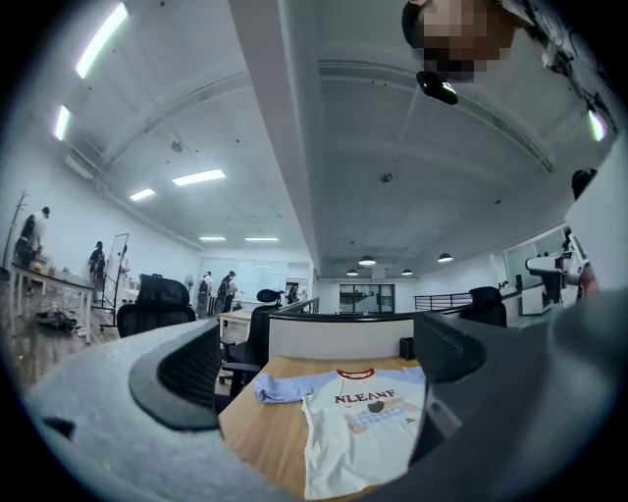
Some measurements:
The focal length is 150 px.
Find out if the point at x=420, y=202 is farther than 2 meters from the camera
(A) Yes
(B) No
(A)
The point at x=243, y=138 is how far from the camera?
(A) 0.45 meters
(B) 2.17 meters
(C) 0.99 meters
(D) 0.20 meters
(B)
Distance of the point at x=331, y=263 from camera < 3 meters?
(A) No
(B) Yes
(A)
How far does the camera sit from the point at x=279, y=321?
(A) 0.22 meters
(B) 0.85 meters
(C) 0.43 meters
(B)
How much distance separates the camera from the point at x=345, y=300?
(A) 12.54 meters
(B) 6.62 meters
(B)
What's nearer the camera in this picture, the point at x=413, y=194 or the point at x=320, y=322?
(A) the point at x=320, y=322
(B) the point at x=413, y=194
(A)
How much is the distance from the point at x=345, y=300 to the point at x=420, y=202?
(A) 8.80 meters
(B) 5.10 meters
(B)
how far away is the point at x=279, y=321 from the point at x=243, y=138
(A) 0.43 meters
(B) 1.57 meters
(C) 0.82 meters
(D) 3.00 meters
(D)
